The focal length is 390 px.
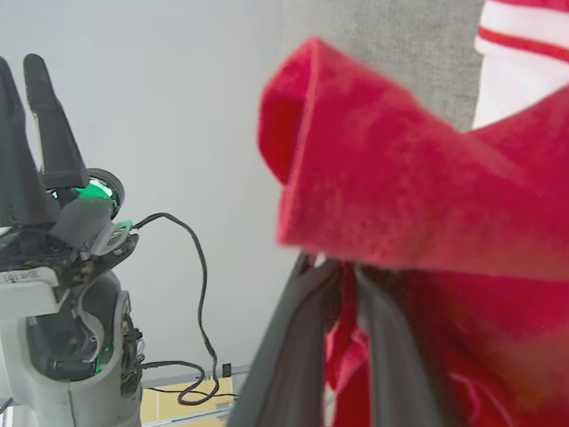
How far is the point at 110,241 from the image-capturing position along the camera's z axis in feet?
0.832

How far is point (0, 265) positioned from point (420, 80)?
8.98 inches

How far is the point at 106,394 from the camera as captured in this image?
11.07 inches

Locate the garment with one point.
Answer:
(546,175)

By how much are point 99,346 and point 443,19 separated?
26.8cm

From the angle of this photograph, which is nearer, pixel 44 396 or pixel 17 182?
pixel 17 182

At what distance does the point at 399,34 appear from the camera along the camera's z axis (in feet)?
0.568

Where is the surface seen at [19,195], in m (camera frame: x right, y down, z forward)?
(-0.135, -0.009, 0.216)

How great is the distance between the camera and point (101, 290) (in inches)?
10.37

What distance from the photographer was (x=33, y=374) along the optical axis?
25.4 cm

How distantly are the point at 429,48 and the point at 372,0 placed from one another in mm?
61

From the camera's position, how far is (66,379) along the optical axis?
259 millimetres

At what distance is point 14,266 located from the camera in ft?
0.712

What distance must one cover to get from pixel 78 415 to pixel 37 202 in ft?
0.503

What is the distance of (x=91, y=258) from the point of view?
0.786 feet

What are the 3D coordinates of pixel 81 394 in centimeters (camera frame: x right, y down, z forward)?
(-12.9, 11.6, 26.9)
